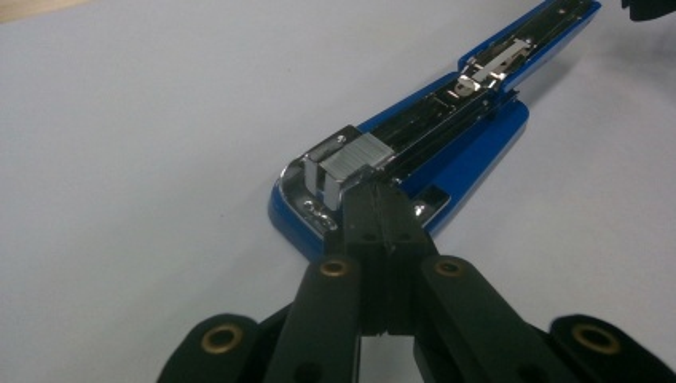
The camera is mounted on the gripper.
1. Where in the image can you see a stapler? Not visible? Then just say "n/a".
(479, 136)
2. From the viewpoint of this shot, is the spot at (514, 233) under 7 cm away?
no
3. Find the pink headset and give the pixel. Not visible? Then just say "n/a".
n/a
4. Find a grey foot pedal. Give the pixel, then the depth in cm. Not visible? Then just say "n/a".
n/a
